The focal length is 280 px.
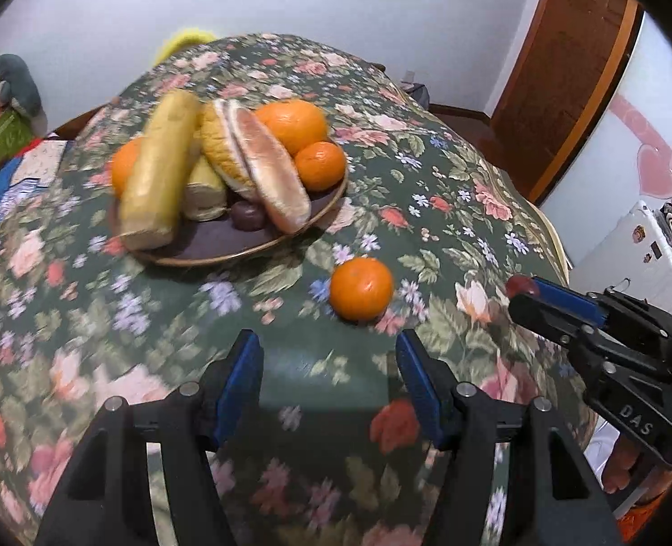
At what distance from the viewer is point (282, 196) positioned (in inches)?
5.18

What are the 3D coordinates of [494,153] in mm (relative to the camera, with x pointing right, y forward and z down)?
(1114, 1579, -821)

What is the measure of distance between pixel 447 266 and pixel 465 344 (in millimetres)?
57

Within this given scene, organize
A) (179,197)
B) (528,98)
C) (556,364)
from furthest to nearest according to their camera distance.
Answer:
(528,98) → (556,364) → (179,197)

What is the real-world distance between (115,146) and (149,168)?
0.641 feet

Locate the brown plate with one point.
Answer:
[220, 248]

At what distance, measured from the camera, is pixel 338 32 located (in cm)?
102.7

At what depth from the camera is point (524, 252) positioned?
0.738ft

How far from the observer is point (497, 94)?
61.45 inches

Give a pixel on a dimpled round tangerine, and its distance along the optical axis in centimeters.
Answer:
(361,289), 13.5 centimeters

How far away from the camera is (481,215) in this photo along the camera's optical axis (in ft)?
0.816

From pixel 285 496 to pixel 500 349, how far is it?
0.484 ft

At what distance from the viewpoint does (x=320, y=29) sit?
98.6 cm

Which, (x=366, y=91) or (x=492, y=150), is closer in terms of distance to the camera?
(x=366, y=91)

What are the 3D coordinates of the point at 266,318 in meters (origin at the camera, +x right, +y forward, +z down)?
(-0.038, 0.146, 0.025)

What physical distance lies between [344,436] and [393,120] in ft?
1.179

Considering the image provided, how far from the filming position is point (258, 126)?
0.157m

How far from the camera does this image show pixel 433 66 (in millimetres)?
1341

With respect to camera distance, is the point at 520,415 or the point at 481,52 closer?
the point at 520,415
